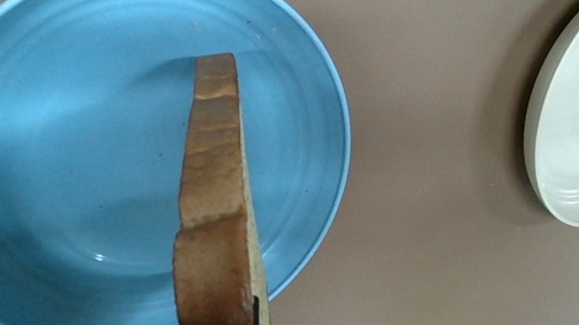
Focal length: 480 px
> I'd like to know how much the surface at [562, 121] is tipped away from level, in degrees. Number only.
1
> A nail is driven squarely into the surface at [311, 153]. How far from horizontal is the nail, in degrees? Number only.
57
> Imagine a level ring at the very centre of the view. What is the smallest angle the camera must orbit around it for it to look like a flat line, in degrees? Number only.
55
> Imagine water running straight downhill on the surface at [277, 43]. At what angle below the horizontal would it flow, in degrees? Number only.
36
